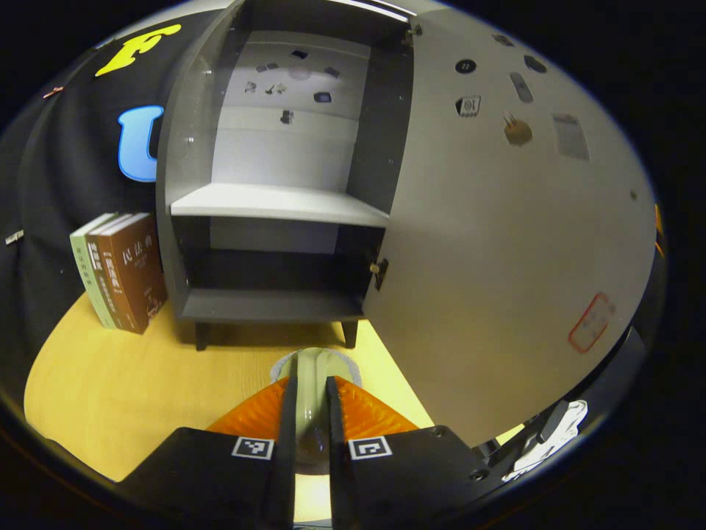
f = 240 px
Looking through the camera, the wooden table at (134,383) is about 23.3cm away.
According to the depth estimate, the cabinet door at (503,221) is 19.3cm from the camera.
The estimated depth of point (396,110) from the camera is 36.0cm.
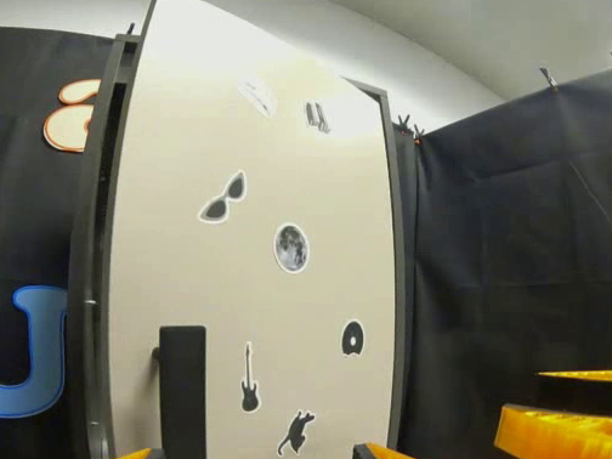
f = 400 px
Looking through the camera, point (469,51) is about 212.7cm away.
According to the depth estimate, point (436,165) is 145.1cm from the camera.
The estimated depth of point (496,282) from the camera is 116.0cm.
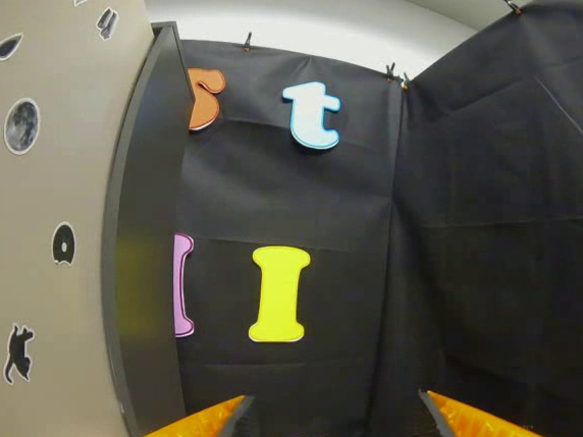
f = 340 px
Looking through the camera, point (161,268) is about 57.4cm away.
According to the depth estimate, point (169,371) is 56.5cm from the camera.
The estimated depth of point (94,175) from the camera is 32.8cm.
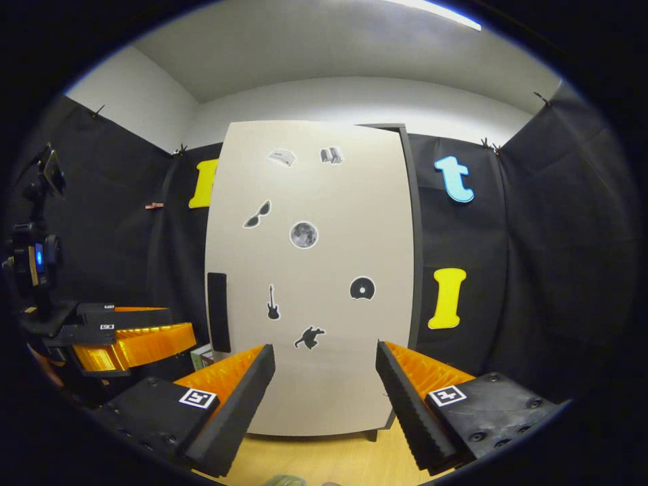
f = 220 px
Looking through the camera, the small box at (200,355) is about 54.7cm away.
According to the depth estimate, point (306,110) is 124.7cm from the camera.
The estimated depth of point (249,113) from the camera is 131.6cm.
